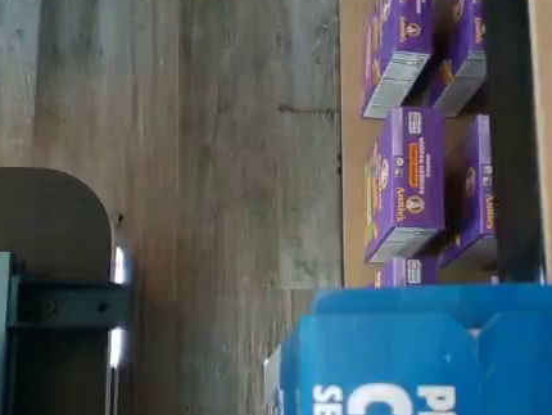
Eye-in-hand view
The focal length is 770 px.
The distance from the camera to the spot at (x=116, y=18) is 117 centimetres.
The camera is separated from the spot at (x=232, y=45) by 117 centimetres.
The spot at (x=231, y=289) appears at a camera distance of 107 centimetres.
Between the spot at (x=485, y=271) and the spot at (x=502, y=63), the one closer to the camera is the spot at (x=502, y=63).
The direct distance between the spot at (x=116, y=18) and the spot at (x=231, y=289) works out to 44 centimetres.
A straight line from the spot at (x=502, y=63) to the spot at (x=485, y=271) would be 63 centimetres long.
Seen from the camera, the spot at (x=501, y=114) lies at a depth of 42 centimetres.
